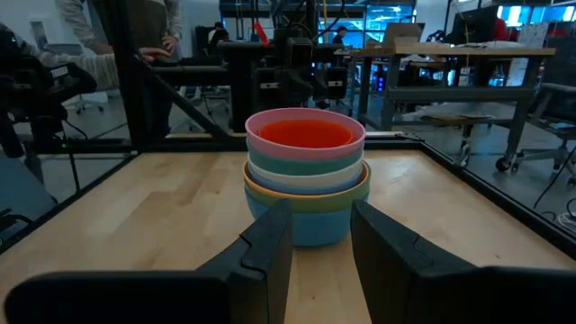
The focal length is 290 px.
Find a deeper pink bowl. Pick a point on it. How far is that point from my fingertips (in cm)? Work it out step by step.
Where the fingertips would meet: at (319, 213), depth ~ 10.9 cm
Deeper pink bowl: at (274, 149), depth ~ 31.1 cm
Ahead = object depth - fingertip depth = 31.1 - 10.9 = 20.2 cm
Right of the fingertips ~ -2.7 cm
Down from the fingertips ~ -3.3 cm
Distance = sqrt(ahead**2 + right**2 + down**2) = sqrt(20.2**2 + (-2.7)**2 + (-3.3)**2) = 20.6 cm
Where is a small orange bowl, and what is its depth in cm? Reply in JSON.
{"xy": [301, 133], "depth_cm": 42.6}
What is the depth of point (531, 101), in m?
2.308
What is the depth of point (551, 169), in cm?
261.6
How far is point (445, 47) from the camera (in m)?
2.132
